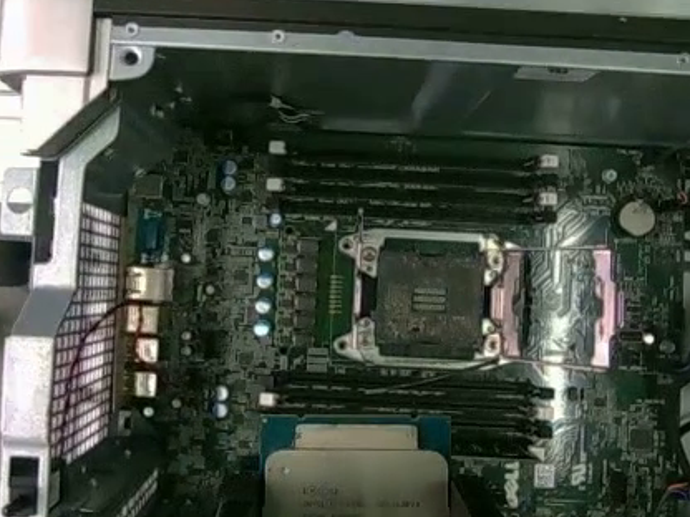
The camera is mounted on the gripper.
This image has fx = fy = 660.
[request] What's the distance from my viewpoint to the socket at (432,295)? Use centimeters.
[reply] 36.7
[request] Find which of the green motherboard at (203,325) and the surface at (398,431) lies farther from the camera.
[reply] green motherboard at (203,325)
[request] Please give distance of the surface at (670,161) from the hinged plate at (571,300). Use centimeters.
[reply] 9.7
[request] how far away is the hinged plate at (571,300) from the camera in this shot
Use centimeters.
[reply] 37.4
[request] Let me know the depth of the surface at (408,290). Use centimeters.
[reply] 36.6
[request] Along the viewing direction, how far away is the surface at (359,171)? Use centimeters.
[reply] 36.9
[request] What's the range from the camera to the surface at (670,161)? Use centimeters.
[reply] 37.7
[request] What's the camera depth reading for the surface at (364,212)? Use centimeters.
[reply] 36.9
